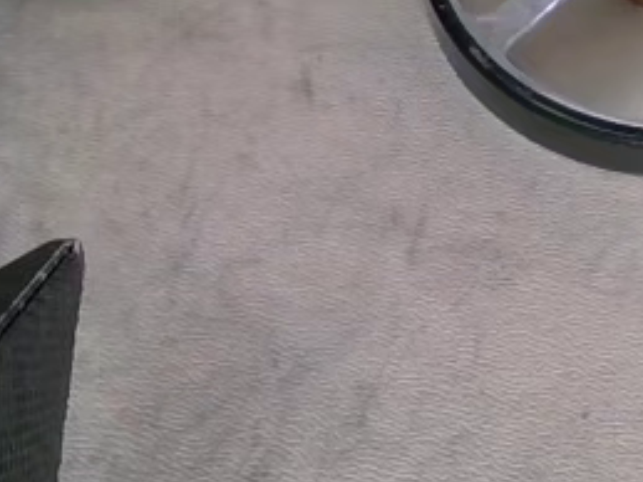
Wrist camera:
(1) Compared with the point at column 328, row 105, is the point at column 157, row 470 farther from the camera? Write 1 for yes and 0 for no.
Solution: 0
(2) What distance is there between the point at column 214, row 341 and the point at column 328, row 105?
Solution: Approximately 4.8 cm.
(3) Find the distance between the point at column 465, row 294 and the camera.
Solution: The camera is 16.6 cm from the point at column 465, row 294.
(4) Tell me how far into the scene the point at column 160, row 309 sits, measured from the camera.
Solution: Around 15.9 cm.
